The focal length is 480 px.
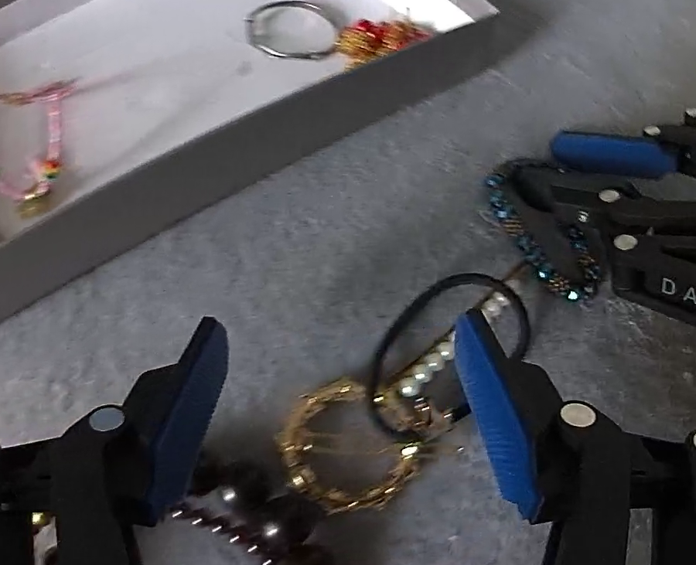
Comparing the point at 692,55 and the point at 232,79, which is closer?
the point at 232,79

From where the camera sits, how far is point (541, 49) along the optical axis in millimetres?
227

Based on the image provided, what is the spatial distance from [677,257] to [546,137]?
10.0 centimetres

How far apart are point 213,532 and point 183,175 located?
0.109m

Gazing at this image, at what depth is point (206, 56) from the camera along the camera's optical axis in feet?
0.661

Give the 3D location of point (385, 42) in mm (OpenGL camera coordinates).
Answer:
(18, 109, -197)

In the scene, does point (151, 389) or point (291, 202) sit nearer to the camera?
point (151, 389)

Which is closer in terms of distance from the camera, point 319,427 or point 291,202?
point 319,427

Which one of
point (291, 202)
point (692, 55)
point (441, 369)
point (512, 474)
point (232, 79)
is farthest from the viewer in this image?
point (692, 55)

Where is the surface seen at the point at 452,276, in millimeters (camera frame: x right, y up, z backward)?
(35, 2, -157)

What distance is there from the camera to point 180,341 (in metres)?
0.144

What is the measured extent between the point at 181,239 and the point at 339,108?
2.91 inches

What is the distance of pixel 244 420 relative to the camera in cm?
13.6

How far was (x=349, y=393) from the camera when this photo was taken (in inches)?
5.48

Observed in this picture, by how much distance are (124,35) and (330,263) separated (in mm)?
172

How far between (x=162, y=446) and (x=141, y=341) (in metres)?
0.077

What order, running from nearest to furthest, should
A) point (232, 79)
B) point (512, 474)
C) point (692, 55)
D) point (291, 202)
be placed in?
1. point (512, 474)
2. point (291, 202)
3. point (232, 79)
4. point (692, 55)

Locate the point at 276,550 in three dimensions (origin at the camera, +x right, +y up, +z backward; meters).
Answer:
(-0.019, -0.074, -0.114)

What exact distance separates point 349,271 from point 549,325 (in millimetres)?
71

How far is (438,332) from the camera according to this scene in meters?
0.151

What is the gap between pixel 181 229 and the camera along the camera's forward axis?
6.36 inches

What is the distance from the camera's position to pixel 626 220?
0.435 ft

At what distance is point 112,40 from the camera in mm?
205
